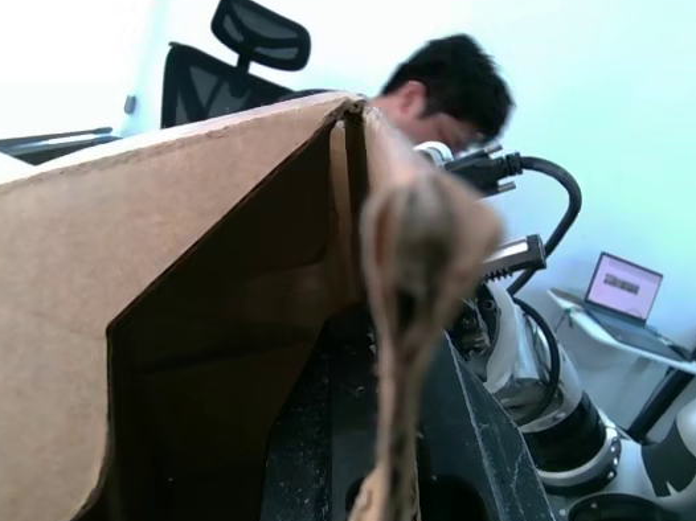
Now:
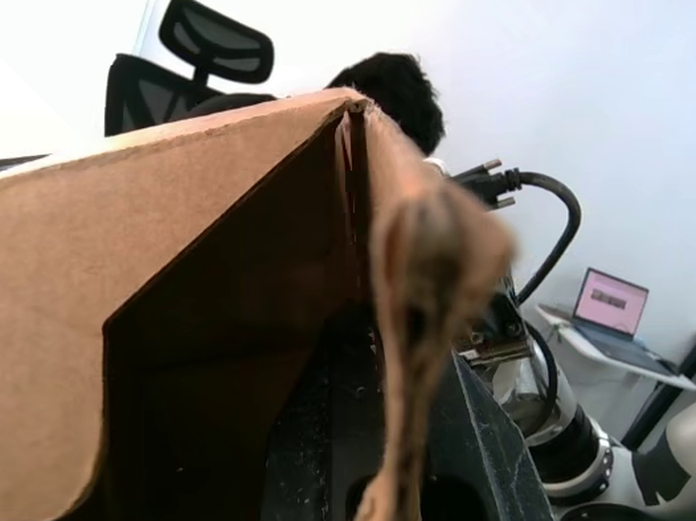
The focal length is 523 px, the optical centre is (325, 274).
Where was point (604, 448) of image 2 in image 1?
[611, 437]
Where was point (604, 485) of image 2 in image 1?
[612, 474]
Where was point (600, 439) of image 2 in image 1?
[607, 428]
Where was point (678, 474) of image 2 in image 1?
[689, 462]
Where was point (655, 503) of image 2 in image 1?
[666, 493]
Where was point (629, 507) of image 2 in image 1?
[639, 497]
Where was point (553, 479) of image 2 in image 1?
[559, 467]
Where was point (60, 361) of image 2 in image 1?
moved
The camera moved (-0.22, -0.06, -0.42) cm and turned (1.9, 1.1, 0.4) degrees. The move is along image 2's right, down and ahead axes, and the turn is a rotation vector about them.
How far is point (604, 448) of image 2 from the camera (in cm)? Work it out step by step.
In image 1: (611, 437)
Lens distortion: small
Corrected for the turn = (611, 437) rotated by (-1.9, -1.1, -0.4) degrees = (602, 452)
Parallax in y = 452 − 448 = 4 px, too small to triangulate
Depth by eye ≈ 34.7 cm
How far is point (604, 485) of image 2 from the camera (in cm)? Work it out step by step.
In image 1: (612, 474)
Lens distortion: small
Corrected for the turn = (612, 474) rotated by (-1.9, -1.1, -0.4) degrees = (604, 490)
Parallax in y = 490 − 485 = 5 px, too small to triangulate
Depth by eye ≈ 34.0 cm
